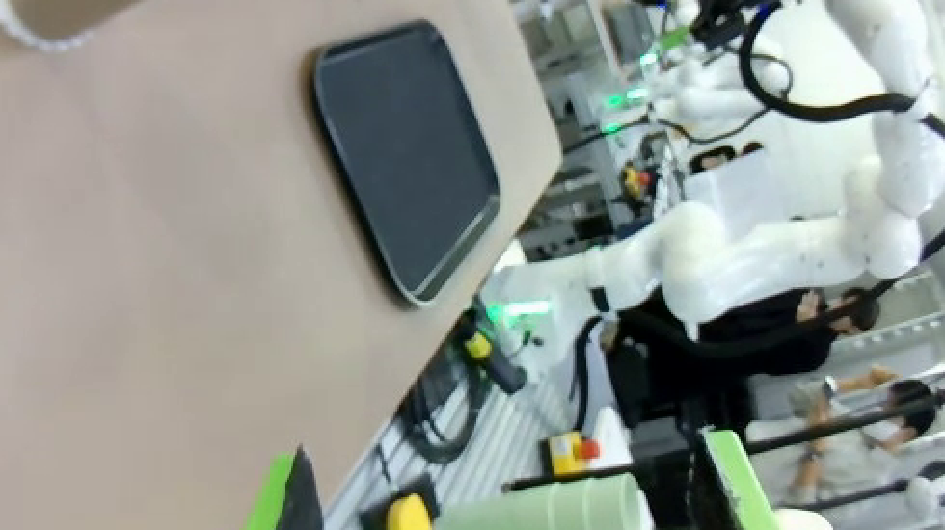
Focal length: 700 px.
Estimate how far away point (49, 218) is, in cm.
33.5
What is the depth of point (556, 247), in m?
3.150
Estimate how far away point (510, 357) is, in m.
1.093
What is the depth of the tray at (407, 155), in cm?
73.7
